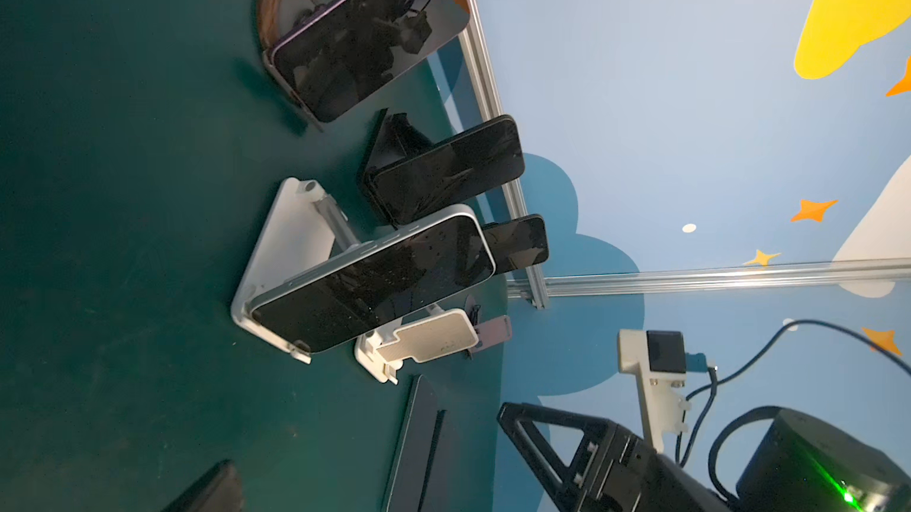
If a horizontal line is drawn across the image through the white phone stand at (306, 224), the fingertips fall below it.
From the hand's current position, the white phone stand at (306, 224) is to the left.
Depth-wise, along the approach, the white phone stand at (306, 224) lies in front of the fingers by 8.0 in.
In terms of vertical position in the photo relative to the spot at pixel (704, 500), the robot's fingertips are further up.
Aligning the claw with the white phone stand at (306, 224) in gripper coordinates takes 4.0 in to the left and 1.6 in down.
